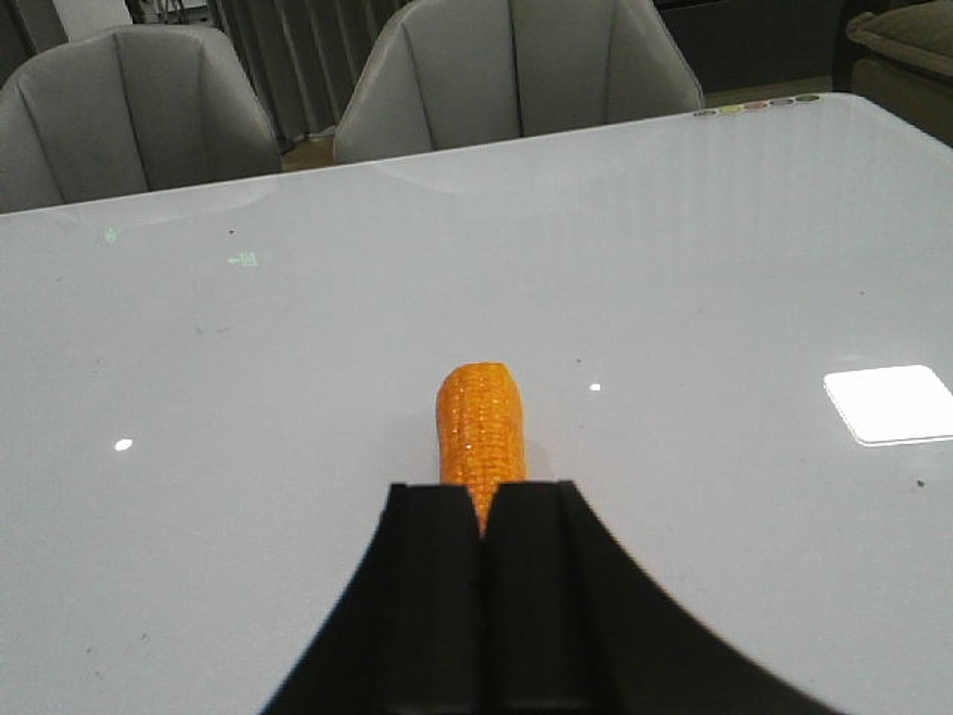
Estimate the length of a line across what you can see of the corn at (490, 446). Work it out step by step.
Real size ≈ 3.9 cm
Endpoints: (439, 449), (524, 445)
Size in pixels = √((524 − 439)² + (449 − 445)²) = 85 px
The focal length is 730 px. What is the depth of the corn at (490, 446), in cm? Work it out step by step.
Depth = focal length × real size ÷ size in pixels = 730 × 3.9 ÷ 85 = 33.5 cm
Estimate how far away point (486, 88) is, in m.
1.018
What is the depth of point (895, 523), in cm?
30.9
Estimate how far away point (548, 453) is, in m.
0.380
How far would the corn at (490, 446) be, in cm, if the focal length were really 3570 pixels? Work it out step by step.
Depth = focal length × real size ÷ size in pixels = 3570 × 3.9 ÷ 85 = 163.8 cm
